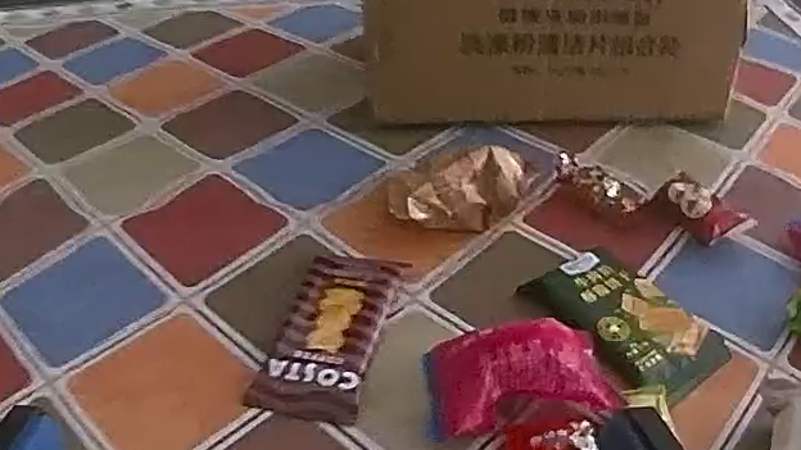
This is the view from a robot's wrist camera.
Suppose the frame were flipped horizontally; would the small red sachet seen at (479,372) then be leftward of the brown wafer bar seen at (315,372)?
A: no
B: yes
B: yes

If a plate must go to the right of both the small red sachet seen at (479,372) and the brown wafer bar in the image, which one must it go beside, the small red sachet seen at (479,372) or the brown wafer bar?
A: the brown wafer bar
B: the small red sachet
B: the small red sachet

